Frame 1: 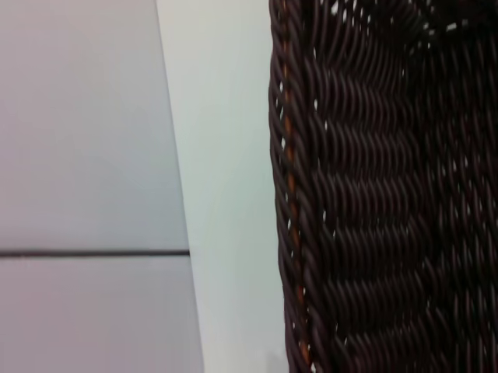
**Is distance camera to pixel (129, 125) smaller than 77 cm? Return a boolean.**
True

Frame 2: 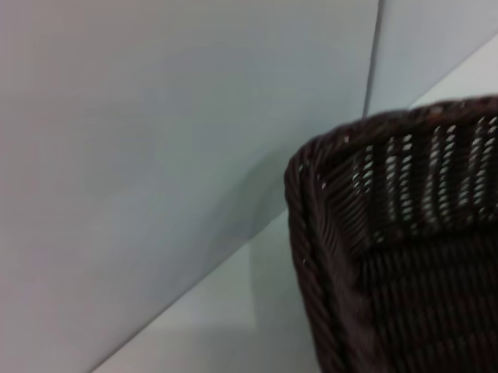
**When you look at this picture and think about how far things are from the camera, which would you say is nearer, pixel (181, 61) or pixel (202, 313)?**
Pixel (181, 61)

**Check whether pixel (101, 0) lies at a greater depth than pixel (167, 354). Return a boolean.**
False

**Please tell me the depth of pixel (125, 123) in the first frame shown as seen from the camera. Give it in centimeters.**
33.2 cm

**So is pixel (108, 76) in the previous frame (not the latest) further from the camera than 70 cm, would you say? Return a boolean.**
False

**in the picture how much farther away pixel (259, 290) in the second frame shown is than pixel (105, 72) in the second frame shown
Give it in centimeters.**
18.0 cm

